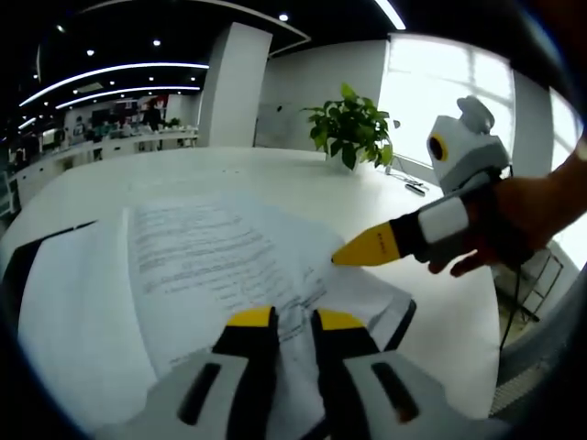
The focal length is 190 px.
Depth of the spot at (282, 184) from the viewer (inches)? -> 16.6
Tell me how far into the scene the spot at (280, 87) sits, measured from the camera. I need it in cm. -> 300.0
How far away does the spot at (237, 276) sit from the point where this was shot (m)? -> 0.143
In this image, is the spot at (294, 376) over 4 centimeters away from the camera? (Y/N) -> Y
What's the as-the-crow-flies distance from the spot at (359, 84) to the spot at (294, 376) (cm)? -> 294.1
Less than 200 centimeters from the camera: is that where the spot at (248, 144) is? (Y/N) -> N
